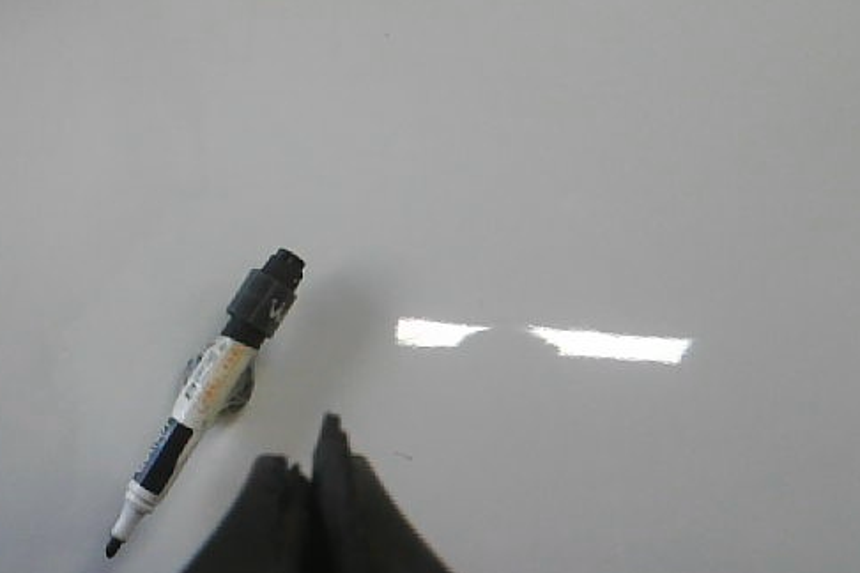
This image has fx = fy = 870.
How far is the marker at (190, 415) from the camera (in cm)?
34.2
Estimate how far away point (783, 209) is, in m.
0.37
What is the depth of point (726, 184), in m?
0.37
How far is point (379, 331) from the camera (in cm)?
36.7
